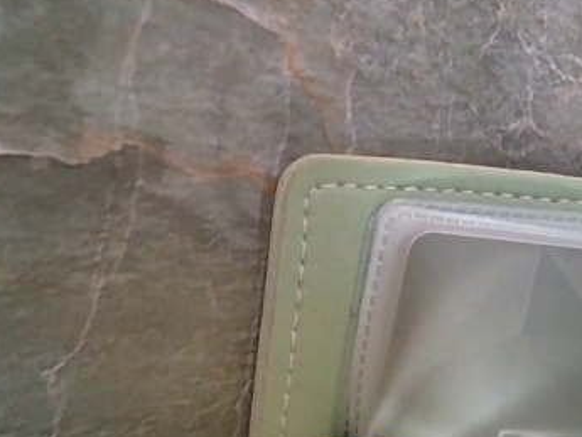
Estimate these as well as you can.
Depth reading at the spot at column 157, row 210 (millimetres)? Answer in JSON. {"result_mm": 74}
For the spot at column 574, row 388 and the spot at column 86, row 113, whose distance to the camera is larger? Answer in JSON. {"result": "spot at column 574, row 388"}
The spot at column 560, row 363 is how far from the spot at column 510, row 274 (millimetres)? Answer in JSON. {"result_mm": 17}
